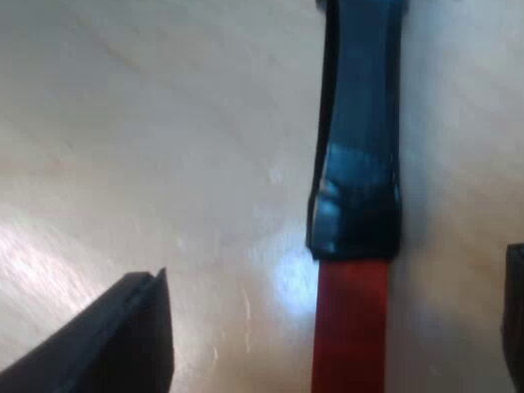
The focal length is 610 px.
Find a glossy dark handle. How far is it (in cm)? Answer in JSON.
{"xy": [353, 200], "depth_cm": 15.5}
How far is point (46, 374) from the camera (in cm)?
7.1
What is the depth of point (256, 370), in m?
0.178
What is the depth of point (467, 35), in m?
0.187
